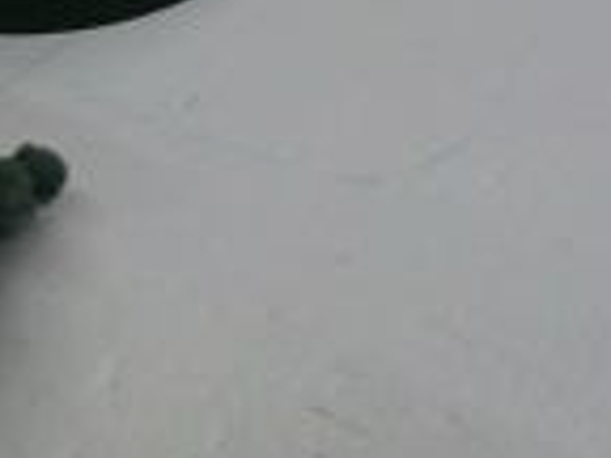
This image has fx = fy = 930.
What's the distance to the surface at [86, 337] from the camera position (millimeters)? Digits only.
199
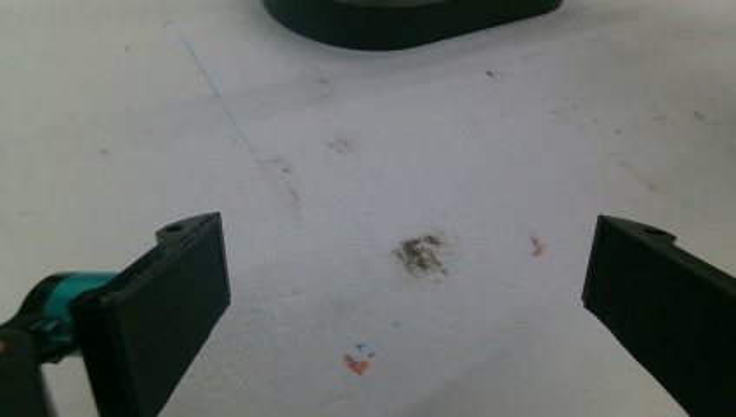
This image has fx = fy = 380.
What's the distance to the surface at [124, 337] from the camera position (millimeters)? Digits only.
56
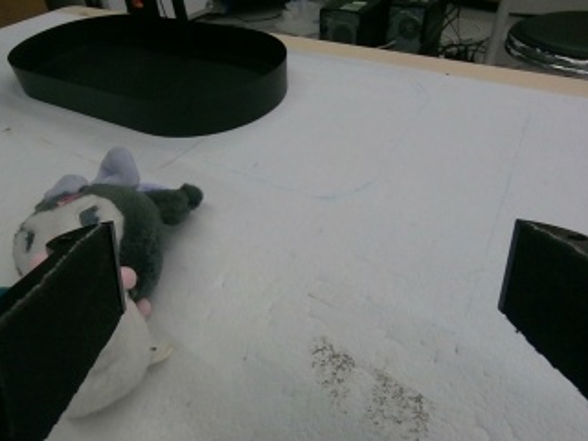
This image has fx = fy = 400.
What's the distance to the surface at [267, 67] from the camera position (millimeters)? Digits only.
373
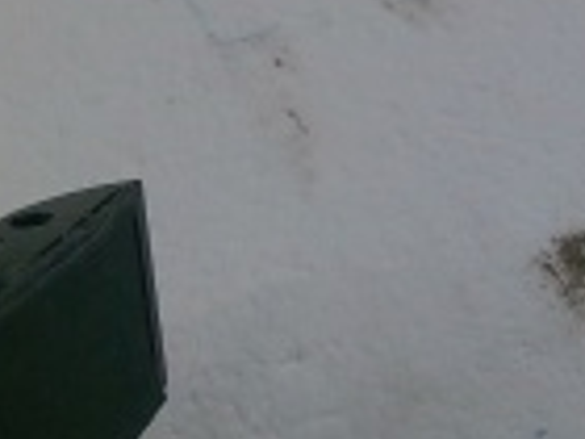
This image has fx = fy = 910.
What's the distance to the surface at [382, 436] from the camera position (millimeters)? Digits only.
146
